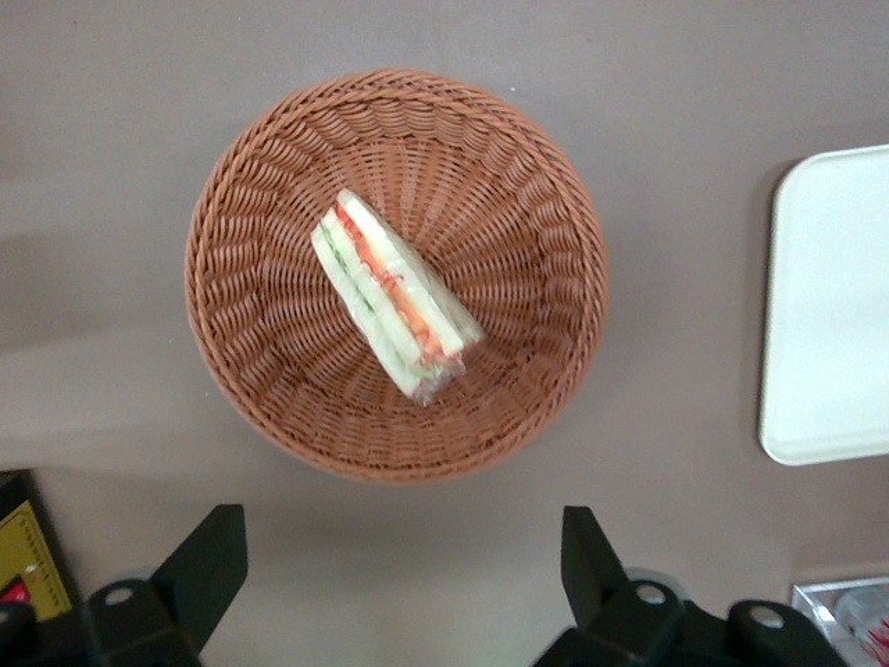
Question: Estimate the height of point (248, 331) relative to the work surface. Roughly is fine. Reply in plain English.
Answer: Its height is 1 in.

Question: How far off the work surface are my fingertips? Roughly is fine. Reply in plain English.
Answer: I'd estimate 11 in.

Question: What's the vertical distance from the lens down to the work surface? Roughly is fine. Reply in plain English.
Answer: The camera is at 17 in.

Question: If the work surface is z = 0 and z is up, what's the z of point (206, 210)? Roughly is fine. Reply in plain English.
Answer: It's 2 in up.

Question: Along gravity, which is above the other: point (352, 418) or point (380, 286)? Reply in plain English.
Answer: It's point (380, 286).

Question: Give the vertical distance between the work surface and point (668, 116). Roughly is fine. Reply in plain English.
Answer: It's 0 in up.

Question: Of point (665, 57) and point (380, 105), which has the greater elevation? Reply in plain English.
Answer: Point (380, 105) is higher.

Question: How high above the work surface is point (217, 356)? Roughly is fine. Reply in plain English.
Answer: It's 2 in up.

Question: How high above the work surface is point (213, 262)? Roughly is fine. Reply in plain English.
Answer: It's 2 in up.

